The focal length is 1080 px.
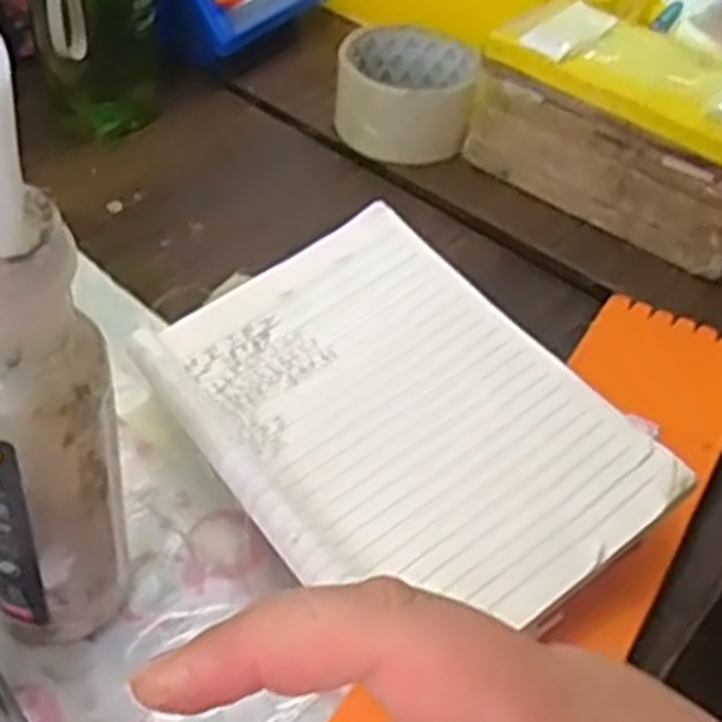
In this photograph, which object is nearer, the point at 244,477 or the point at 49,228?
the point at 49,228

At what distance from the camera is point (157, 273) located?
55.0cm

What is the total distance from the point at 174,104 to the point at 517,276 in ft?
0.786

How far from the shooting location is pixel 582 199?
1.936 ft

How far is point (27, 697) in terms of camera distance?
0.388 metres

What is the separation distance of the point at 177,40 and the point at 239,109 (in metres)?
0.054

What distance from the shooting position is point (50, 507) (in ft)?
1.130

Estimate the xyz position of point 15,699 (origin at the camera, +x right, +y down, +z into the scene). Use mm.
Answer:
(-122, 119, 386)

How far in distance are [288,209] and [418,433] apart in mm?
195

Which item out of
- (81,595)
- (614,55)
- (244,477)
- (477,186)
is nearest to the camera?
(81,595)

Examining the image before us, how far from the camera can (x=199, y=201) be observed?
1.944 feet

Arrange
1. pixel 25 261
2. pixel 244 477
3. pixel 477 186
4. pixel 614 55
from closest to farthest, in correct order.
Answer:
pixel 25 261
pixel 244 477
pixel 614 55
pixel 477 186

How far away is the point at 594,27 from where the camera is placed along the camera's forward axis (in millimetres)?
567

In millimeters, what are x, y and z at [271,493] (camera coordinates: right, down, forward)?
(-34, 51, 417)

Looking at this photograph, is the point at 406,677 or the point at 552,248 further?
the point at 552,248

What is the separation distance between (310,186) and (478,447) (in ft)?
0.738

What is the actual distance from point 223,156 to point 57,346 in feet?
1.079

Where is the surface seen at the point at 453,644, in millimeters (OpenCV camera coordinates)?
(14, 43, 167)

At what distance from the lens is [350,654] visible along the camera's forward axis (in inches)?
6.51

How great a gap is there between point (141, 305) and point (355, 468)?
6.28 inches

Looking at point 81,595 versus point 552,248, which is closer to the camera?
point 81,595

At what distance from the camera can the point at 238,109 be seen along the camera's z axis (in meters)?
0.656

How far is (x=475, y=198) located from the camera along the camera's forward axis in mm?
598
